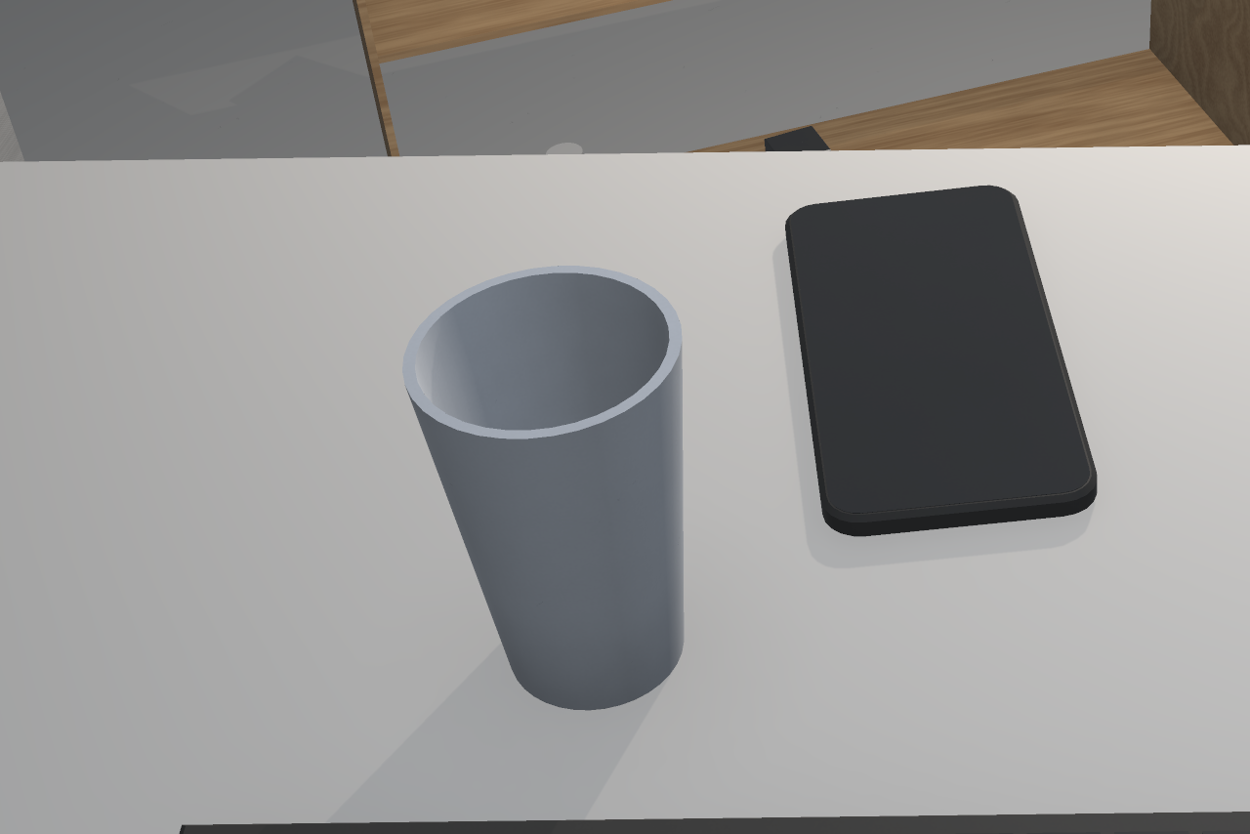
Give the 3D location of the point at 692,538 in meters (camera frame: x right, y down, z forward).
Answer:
(0.019, 0.033, 0.587)

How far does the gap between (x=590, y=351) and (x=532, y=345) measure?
0.014 metres

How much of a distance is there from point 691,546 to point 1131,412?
0.434ft

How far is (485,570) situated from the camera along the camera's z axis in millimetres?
518

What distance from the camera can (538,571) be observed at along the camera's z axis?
0.505 meters

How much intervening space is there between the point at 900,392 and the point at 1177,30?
1366mm

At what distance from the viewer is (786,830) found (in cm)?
48.6

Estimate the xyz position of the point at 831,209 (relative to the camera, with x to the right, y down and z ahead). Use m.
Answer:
(0.067, -0.067, 0.689)

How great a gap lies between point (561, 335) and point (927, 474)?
0.118 m

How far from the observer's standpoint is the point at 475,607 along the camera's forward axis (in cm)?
57.7

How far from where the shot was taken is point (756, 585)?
1.870 ft

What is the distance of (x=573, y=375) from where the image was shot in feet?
1.762

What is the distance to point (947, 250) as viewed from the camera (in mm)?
663

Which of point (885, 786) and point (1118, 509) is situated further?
point (1118, 509)

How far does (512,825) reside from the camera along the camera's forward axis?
19.59 inches

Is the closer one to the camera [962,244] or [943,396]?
[943,396]

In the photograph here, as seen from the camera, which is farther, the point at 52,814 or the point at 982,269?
the point at 982,269
